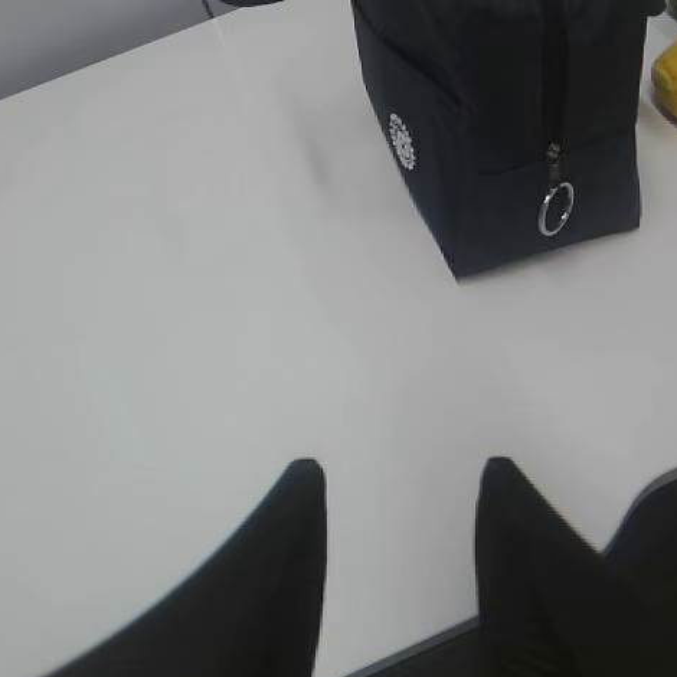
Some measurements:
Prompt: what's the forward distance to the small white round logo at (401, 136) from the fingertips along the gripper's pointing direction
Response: 249 mm forward.

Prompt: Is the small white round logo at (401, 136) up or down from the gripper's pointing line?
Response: Up.

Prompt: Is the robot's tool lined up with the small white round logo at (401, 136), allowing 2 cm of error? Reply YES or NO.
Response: NO

